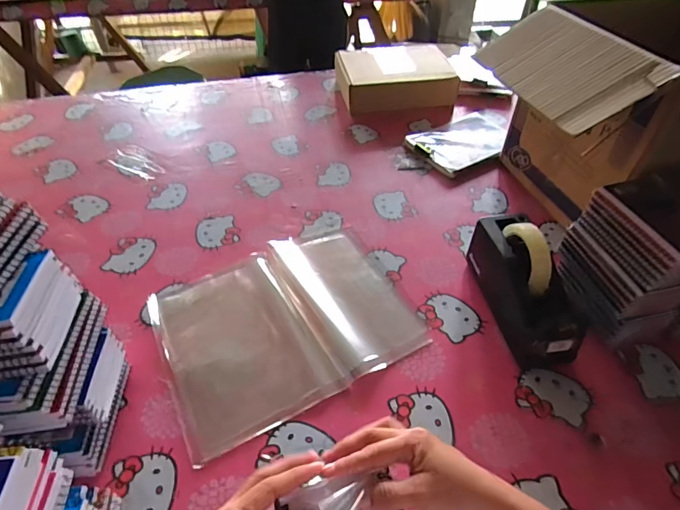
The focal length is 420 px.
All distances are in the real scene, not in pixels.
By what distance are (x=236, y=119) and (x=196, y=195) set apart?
299 millimetres

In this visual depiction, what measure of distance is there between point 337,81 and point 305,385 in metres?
0.837

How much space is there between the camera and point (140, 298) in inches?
24.66

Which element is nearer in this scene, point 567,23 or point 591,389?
point 591,389

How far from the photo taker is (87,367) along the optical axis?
1.359 feet

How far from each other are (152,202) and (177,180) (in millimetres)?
73

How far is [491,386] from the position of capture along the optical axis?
1.753ft

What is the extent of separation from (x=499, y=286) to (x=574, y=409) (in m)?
0.173

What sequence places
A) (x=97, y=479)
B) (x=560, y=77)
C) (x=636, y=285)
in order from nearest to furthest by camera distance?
(x=97, y=479), (x=636, y=285), (x=560, y=77)

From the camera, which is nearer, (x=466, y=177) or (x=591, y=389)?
(x=591, y=389)

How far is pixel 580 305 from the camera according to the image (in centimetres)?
59.8

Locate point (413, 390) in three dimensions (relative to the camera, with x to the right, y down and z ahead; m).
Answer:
(0.093, 0.172, 0.528)

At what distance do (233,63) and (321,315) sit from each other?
218.3 cm

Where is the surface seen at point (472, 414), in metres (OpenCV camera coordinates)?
(0.161, 0.193, 0.506)

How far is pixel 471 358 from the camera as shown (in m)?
0.560

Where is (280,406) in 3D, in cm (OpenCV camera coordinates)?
(-7.3, 18.7, 51.5)

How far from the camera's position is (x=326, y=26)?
1.792 m

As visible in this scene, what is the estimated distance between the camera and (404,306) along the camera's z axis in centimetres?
61.8

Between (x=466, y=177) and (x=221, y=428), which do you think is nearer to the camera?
(x=221, y=428)

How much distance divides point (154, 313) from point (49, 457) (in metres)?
0.312

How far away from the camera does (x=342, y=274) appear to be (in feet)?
2.152

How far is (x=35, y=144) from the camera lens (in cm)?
92.4

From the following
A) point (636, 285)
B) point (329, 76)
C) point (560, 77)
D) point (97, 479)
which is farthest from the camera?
point (329, 76)
